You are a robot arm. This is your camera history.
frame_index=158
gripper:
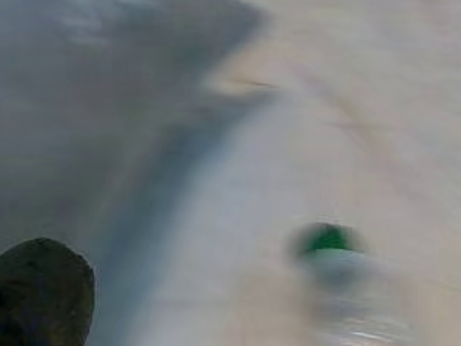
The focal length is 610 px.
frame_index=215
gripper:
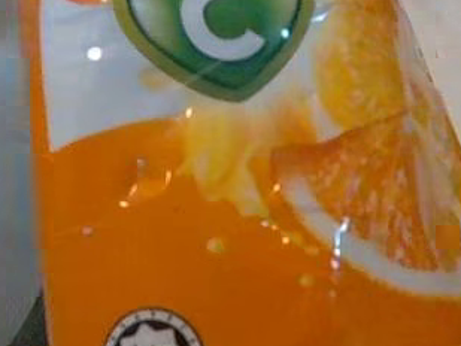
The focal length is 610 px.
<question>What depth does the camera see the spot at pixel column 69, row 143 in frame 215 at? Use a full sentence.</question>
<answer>The depth at the spot at pixel column 69, row 143 in frame 215 is 6.2 cm.</answer>
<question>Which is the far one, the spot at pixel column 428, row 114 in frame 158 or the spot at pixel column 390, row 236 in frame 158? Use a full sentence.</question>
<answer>Comparing the spot at pixel column 428, row 114 in frame 158 with the spot at pixel column 390, row 236 in frame 158, the object at greater depth is the spot at pixel column 428, row 114 in frame 158.</answer>
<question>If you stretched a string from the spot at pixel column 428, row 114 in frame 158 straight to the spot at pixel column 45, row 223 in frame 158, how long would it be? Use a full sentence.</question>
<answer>A straight line from the spot at pixel column 428, row 114 in frame 158 to the spot at pixel column 45, row 223 in frame 158 would be 32.4 cm long.</answer>
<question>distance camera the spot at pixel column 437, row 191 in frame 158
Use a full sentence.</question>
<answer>Looking through the camera, the spot at pixel column 437, row 191 in frame 158 is about 37.1 cm away.</answer>
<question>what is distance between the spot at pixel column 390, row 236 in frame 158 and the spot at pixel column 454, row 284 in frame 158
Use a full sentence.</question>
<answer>The distance from the spot at pixel column 390, row 236 in frame 158 to the spot at pixel column 454, row 284 in frame 158 is 4.6 cm.</answer>
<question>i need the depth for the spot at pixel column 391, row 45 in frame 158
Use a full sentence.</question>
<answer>Judging by eye, the spot at pixel column 391, row 45 in frame 158 is 53.9 cm from the camera.</answer>
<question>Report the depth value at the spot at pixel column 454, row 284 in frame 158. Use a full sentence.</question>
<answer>From where the picture was taken, the spot at pixel column 454, row 284 in frame 158 is about 30.8 cm away.</answer>
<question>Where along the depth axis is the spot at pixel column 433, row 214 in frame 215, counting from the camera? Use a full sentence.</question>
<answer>The spot at pixel column 433, row 214 in frame 215 lies at roughly 6.3 cm from the camera.</answer>
